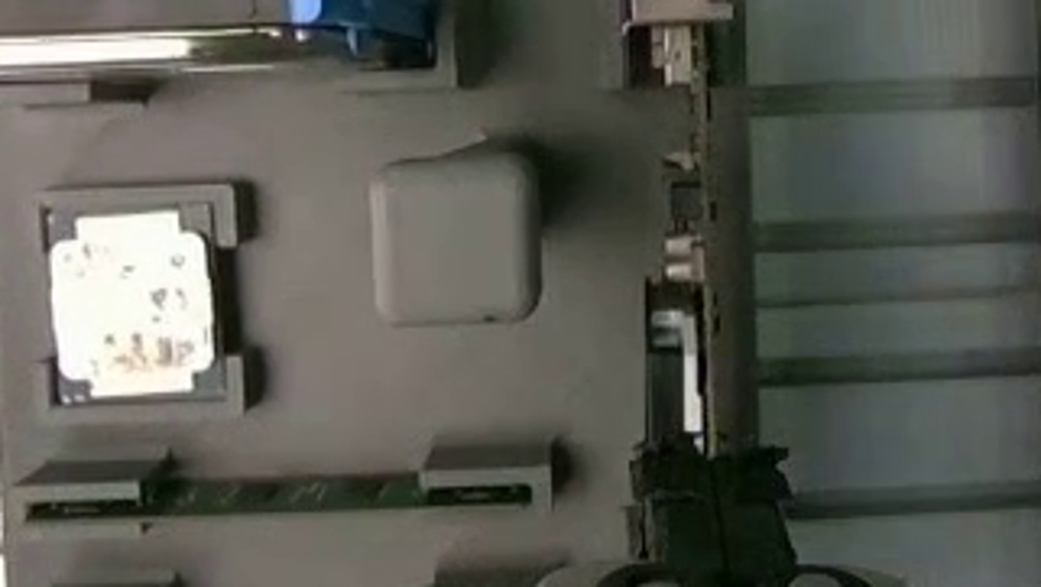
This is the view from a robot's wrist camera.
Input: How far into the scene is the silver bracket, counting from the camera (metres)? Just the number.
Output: 0.247
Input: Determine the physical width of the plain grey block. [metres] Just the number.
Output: 0.030
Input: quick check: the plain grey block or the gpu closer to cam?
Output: plain grey block
